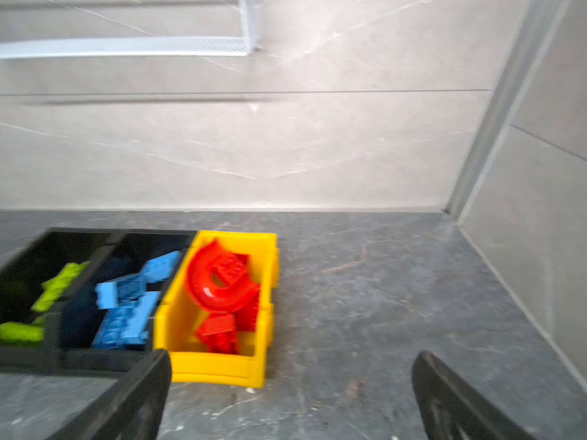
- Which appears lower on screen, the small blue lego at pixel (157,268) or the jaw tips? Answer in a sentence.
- The jaw tips are lower in the camera image.
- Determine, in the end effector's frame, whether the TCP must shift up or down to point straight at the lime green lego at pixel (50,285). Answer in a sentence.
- To aim directly at the lime green lego at pixel (50,285), the end effector must shift, in its own frame, down.
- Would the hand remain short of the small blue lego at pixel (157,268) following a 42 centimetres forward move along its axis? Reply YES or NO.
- NO
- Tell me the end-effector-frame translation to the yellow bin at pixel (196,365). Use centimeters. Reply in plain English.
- 10.2 centimetres to the left, 16.6 centimetres down and 11.2 centimetres forward, relative to the hand.
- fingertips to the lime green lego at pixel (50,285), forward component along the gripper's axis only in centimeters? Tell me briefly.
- Something like 22.1 centimetres.
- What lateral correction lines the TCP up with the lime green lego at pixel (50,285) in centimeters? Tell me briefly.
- Should be 34.9 centimetres to the left.
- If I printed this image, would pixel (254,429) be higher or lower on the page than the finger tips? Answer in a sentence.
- In the image, pixel (254,429) appears lower than the finger tips.
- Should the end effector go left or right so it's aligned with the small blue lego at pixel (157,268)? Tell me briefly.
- From what I can see, left.
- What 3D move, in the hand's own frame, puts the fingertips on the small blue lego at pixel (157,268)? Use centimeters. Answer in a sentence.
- The hand-frame displacement from the fingertips to the small blue lego at pixel (157,268) is 20.3 centimetres to the left, 14.6 centimetres down and 24.8 centimetres forward.
